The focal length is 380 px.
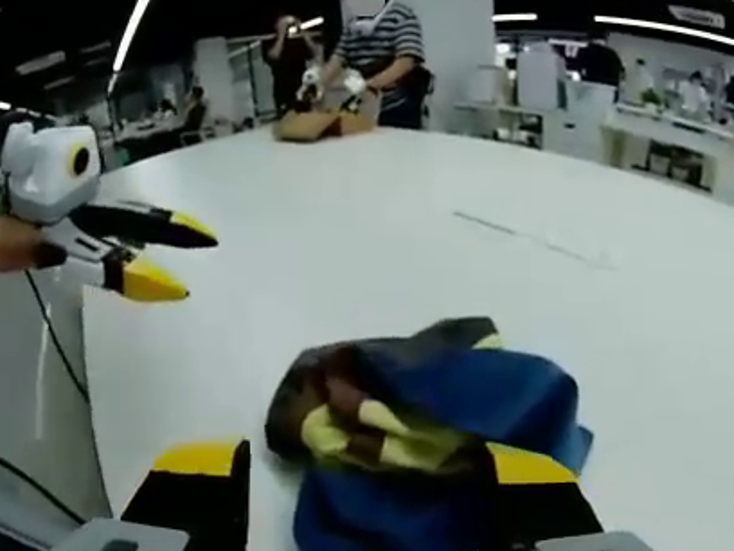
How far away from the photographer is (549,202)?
0.648 m

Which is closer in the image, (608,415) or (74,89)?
(608,415)

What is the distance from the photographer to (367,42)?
1.475 metres

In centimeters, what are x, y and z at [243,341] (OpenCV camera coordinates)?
(-12.1, 6.5, 35.9)

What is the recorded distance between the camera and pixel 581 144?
1.991 m

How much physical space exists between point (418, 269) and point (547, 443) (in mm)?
306

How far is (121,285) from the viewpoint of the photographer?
0.237 m

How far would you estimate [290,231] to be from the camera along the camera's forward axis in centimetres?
59.5

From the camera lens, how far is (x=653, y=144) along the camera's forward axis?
3.511 metres

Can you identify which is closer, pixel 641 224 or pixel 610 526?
pixel 610 526

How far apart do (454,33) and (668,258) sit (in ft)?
9.493

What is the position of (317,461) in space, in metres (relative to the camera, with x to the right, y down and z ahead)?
(-0.029, 0.114, 0.211)

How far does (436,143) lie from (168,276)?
1080 millimetres

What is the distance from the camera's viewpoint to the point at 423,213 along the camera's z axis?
0.623m

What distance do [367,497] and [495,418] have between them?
81 mm

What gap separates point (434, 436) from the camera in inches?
7.53

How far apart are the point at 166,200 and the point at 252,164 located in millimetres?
323

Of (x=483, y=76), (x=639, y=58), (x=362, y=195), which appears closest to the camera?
(x=362, y=195)

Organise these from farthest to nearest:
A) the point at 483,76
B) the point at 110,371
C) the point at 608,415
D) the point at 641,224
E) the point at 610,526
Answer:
the point at 483,76 > the point at 641,224 > the point at 110,371 > the point at 608,415 > the point at 610,526

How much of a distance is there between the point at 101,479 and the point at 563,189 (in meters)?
0.870

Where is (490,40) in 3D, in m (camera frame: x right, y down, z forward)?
(1.130, -2.111, 2.843)

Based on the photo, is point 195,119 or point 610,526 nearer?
point 610,526

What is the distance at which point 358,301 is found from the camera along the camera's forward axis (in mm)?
409
